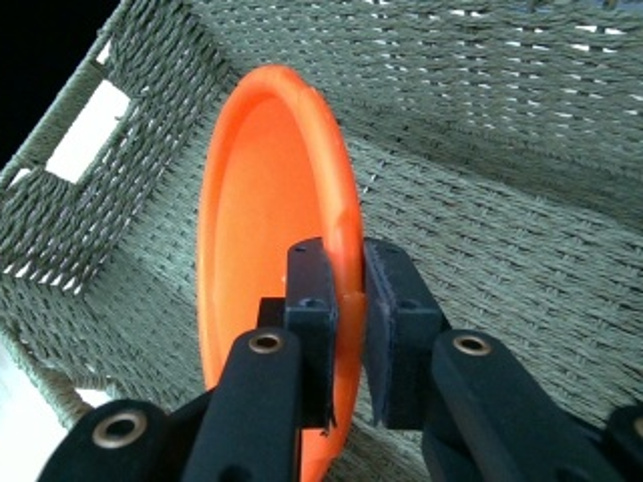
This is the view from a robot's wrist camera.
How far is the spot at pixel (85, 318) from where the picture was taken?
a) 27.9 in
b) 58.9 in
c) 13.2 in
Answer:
c
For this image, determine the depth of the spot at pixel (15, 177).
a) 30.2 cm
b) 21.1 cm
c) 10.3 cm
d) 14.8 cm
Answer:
a
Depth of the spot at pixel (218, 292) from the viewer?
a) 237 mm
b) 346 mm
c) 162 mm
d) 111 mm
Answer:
a
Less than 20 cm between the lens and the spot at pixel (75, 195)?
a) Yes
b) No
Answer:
b
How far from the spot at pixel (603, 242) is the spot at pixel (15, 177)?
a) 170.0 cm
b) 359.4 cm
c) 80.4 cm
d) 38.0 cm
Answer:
d
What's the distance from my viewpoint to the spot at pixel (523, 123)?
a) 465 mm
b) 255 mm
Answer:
b
